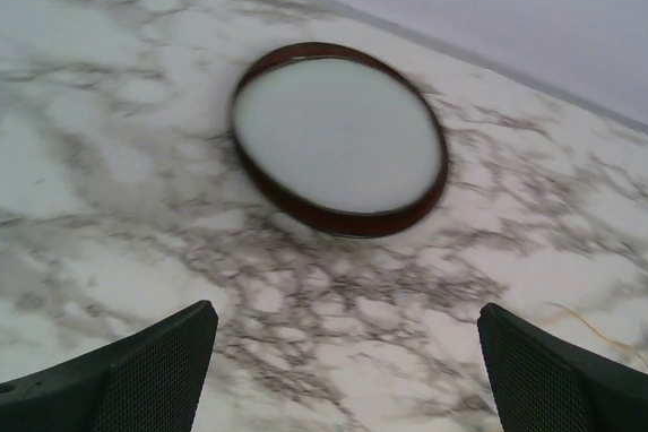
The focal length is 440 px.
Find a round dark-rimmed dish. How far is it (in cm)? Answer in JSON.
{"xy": [344, 223], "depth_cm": 35.4}
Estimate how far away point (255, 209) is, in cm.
36.1
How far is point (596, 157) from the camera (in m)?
0.535
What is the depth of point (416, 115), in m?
0.426
